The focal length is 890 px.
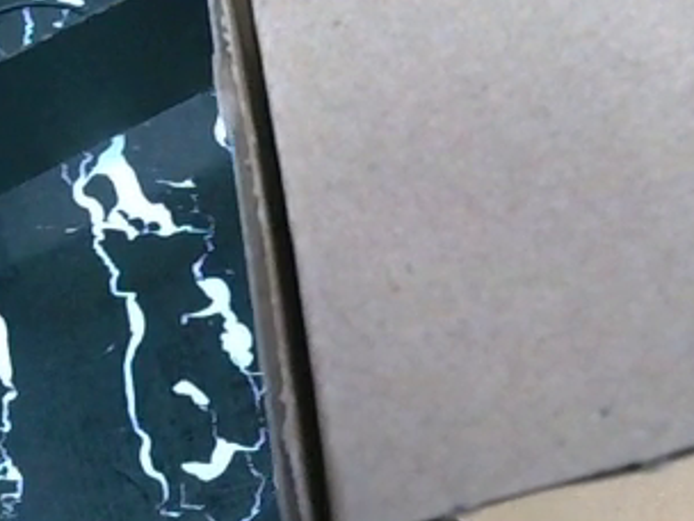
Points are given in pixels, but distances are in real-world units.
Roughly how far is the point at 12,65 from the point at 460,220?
5.97 inches

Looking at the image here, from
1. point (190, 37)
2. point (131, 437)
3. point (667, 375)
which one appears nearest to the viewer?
point (667, 375)

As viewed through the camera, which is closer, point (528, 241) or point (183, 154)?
point (528, 241)

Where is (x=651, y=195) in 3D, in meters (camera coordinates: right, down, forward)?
(0.028, -0.006, 0.081)

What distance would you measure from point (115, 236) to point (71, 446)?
6.3 centimetres

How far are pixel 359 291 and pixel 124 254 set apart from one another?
0.199m

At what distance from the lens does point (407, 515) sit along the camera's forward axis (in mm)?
69

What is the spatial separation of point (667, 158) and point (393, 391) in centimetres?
3.4

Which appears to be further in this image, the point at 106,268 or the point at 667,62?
the point at 106,268

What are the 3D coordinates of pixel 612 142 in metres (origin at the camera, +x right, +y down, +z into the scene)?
(0.025, -0.011, 0.085)

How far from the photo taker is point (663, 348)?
0.073m

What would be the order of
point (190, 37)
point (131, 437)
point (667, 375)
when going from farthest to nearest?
point (131, 437) > point (190, 37) > point (667, 375)

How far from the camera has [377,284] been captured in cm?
8.0

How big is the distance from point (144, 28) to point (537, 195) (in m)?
0.150

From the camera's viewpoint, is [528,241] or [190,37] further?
[190,37]

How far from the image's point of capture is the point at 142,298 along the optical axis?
26.4 cm

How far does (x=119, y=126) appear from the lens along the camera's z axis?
243 millimetres

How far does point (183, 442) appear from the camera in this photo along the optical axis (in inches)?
9.89

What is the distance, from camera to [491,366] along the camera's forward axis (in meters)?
0.075

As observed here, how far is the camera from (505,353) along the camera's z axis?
75mm

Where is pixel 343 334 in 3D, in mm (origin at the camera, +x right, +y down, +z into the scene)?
(0, 7, 78)

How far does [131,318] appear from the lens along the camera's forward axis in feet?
0.861
